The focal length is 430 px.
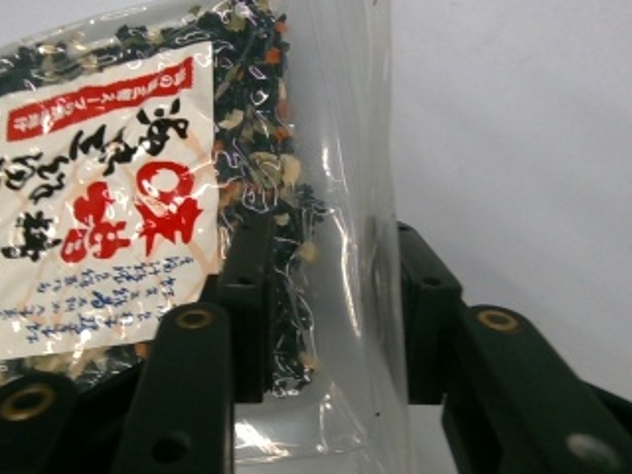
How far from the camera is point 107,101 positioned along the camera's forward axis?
0.500ft

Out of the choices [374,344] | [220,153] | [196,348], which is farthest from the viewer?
[220,153]

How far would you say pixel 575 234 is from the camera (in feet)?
0.425

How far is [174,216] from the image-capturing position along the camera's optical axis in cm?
13.2

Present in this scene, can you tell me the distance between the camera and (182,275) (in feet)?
0.371

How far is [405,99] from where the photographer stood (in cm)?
14.9

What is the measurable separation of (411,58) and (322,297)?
95mm

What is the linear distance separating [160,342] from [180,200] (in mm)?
73

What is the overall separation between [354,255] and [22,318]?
105 millimetres

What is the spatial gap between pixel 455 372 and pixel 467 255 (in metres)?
0.065

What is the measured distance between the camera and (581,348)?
0.121 meters

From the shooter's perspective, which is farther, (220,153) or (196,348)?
(220,153)

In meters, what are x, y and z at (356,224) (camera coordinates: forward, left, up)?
(0.123, -0.011, 0.004)

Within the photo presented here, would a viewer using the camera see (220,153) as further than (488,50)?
No

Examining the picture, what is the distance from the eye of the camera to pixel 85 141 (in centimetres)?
14.9

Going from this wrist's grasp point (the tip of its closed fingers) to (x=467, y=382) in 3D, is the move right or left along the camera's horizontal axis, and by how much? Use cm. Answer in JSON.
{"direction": "right", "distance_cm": 2.3}

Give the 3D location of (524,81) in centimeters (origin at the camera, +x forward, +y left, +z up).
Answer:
(14.5, -6.8, 5.1)

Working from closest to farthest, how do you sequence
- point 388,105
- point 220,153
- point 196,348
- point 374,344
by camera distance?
point 196,348 < point 374,344 < point 220,153 < point 388,105

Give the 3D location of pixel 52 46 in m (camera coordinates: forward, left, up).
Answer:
(0.172, 0.111, 0.081)

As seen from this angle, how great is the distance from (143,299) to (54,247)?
0.049 meters

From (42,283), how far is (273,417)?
0.293 ft

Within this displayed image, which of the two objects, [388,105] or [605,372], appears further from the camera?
[388,105]

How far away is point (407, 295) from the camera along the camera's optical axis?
0.264 ft

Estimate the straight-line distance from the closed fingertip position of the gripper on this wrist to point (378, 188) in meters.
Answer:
0.038

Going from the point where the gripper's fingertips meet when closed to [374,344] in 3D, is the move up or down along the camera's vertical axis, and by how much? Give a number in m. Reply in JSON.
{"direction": "down", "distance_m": 0.019}

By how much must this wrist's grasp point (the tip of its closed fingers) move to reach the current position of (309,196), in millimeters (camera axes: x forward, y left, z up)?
(11, 2, 18)

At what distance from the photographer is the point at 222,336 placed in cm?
6.6
